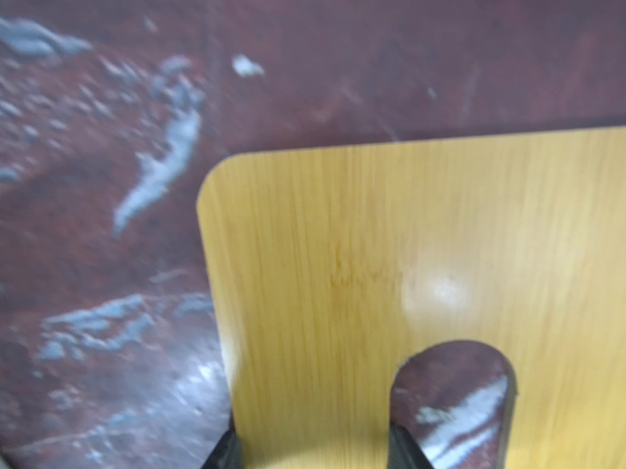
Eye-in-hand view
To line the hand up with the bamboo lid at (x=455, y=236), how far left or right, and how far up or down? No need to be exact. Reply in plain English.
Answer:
Shift it 3 centimetres right and 6 centimetres up.
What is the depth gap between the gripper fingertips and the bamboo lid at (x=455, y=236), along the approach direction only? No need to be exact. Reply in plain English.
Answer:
Approx. 1 centimetre.
